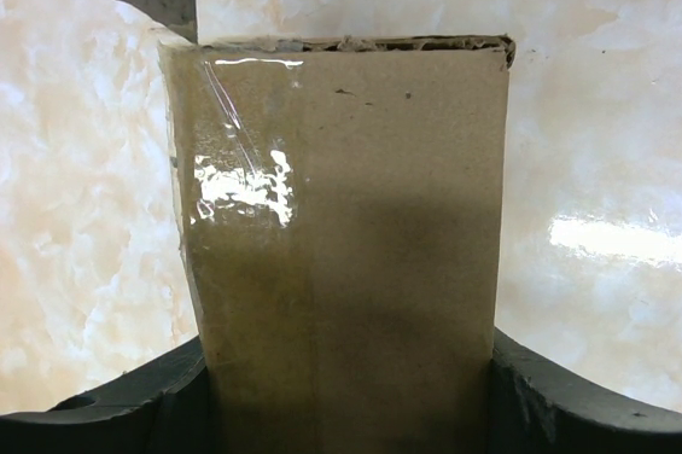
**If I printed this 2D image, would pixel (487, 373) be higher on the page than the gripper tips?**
no

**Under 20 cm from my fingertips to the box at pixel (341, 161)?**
yes

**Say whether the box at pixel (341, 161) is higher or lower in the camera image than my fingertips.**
higher

